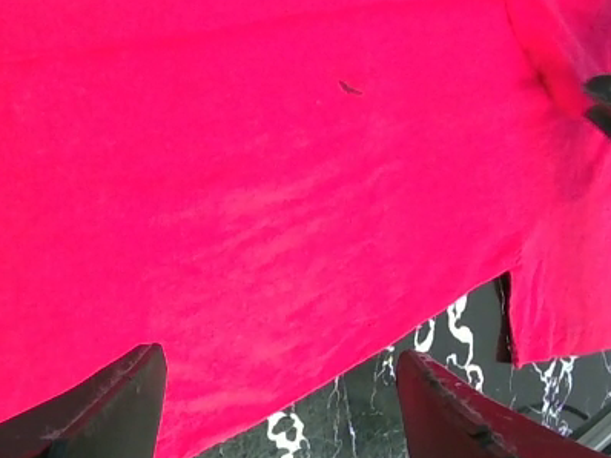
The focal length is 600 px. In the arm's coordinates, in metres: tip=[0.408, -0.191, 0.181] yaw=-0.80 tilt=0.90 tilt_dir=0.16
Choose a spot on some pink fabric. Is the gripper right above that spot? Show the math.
Pink fabric: pixel (232, 139)
Spot straight below the gripper: (72, 273)
Error right in the picture: about 0.085 m
Error up in the picture: about 0.066 m
Picture right, in the arm's axes = (cos(yaw), sin(yaw)) = (cos(-0.80), sin(-0.80)) = (0.697, -0.717)
Picture up, in the arm's axes = (-sin(yaw), cos(yaw)) = (0.717, 0.697)
Move = error right * picture right + error up * picture up = 0.085 * (0.697, -0.717) + 0.066 * (0.717, 0.697) = (0.107, -0.015) m
New position = tip + move = (0.408, -0.191) + (0.107, -0.015) = (0.515, -0.206) m
Length of the move = sqrt(0.107^2 + (-0.015)^2) = 0.108 m
Lined up (within 0.02 m)? 0.108 >= 0.02, so no
